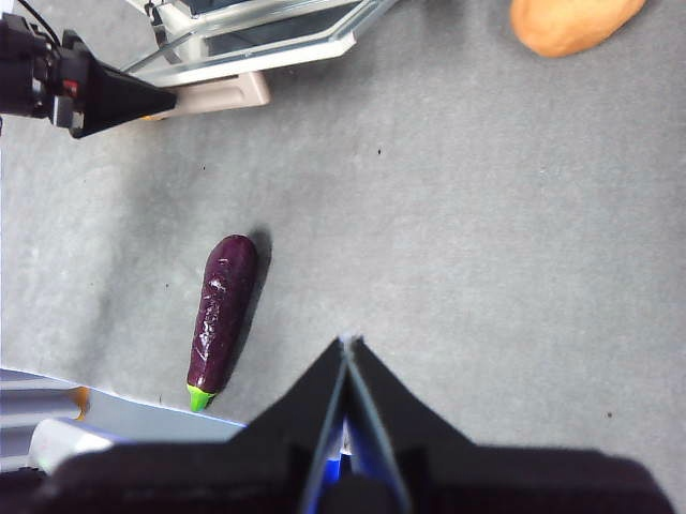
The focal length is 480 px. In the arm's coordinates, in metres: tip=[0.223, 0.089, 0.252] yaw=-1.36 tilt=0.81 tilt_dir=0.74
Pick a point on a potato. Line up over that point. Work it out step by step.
Potato: pixel (569, 20)
Spot straight below the gripper: (512, 386)
Gap right in the image ≈ 0.069 m
Gap up in the image ≈ 0.235 m
Image right, in the arm's axes = (cos(yaw), sin(yaw)) = (cos(-1.36), sin(-1.36)) = (0.209, -0.978)
Image up, in the arm's axes = (-sin(yaw), cos(yaw)) = (0.978, 0.209)
Move = gap right × image right + gap up × image up = 0.069 × (0.209, -0.978) + 0.235 × (0.978, 0.209) = (0.244, -0.018) m
Target = tip + move = (0.223, 0.089) + (0.244, -0.018) = (0.467, 0.071) m
Distance to move = √(0.244² + (-0.018)²) = 0.245 m
Lined up to begin with (within 0.02 m)? 0.245 ≥ 0.02, so no
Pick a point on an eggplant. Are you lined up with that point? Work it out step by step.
Eggplant: pixel (223, 312)
Spot straight below the gripper: (512, 386)
Gap right in the image ≈ -0.242 m
Gap up in the image ≈ 0.066 m
Image right, in the arm's axes = (cos(yaw), sin(yaw)) = (cos(-1.36), sin(-1.36)) = (0.209, -0.978)
Image up, in the arm's axes = (-sin(yaw), cos(yaw)) = (0.978, 0.209)
Move = gap right × image right + gap up × image up = -0.242 × (0.209, -0.978) + 0.066 × (0.978, 0.209) = (0.014, 0.250) m
Target = tip + move = (0.223, 0.089) + (0.014, 0.250) = (0.237, 0.339) m
Distance to move = √(0.014² + 0.250²) = 0.250 m
Lined up (within 0.02 m)? 0.250 ≥ 0.02, so no
